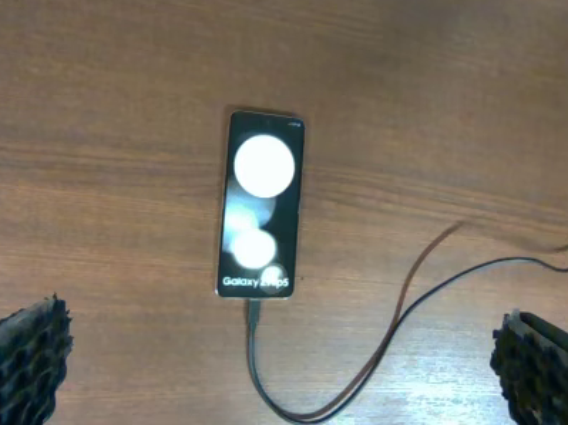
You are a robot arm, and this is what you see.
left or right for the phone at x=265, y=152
Left
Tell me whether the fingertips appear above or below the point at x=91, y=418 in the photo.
Above
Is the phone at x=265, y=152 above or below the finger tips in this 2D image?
Above
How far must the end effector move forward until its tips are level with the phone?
Approx. 313 mm
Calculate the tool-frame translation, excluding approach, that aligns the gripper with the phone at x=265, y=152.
Left by 25 mm / down by 99 mm
